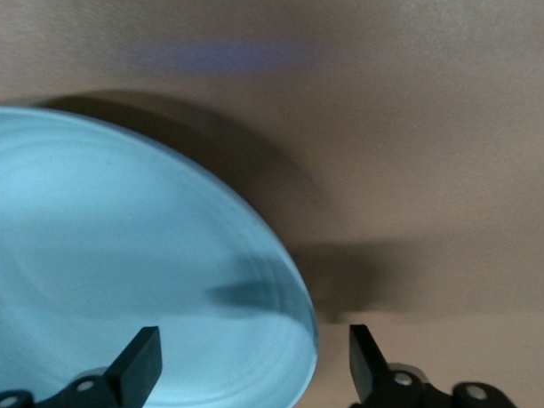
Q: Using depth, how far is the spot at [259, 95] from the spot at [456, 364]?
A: 165 mm
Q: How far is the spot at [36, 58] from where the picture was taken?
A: 122 mm
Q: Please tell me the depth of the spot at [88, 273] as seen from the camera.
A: 169 mm
